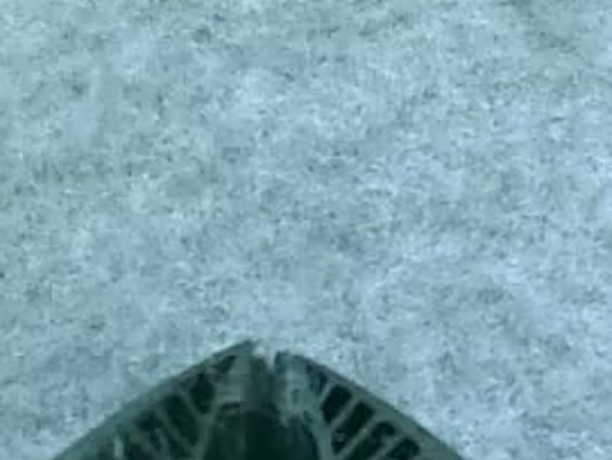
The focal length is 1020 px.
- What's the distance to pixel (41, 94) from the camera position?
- Roughly 19.2 cm.
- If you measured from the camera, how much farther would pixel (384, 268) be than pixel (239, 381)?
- 6.1 cm.
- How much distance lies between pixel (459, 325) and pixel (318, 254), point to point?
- Approximately 2.7 cm.
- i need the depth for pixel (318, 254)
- Estimated at 17.9 cm.
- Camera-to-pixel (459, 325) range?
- About 17.4 cm from the camera.
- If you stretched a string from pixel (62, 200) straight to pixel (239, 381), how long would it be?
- Roughly 7.9 cm in a straight line.
